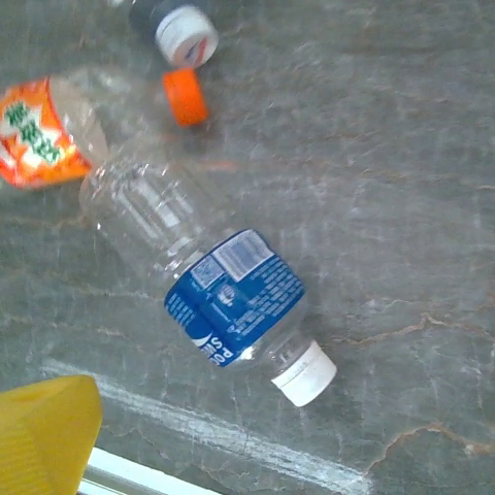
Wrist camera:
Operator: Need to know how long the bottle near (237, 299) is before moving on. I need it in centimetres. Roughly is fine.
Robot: 16 centimetres.
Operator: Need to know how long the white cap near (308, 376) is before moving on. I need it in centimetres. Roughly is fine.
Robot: 3 centimetres.
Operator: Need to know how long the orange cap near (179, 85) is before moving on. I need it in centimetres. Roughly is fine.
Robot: 3 centimetres.
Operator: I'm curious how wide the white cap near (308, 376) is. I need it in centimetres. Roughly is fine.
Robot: 2 centimetres.
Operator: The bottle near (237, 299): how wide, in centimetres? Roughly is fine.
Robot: 6 centimetres.
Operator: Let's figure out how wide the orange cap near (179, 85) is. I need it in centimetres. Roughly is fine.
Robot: 2 centimetres.
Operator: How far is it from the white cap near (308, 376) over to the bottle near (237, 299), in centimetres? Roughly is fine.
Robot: 5 centimetres.
